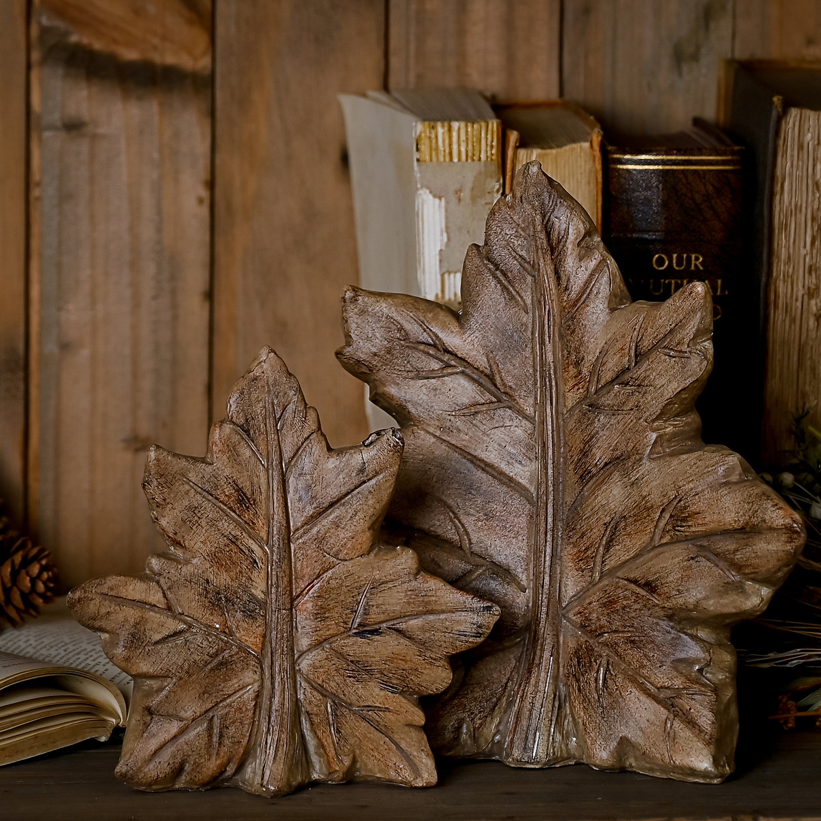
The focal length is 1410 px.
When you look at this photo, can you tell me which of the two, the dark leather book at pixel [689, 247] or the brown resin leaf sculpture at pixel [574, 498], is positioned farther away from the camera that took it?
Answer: the dark leather book
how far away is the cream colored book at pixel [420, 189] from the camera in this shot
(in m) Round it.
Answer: 0.50 meters
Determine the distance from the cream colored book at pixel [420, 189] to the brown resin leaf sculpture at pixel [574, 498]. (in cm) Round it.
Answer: 13 centimeters
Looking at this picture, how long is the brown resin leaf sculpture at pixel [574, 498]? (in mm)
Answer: 180 millimeters
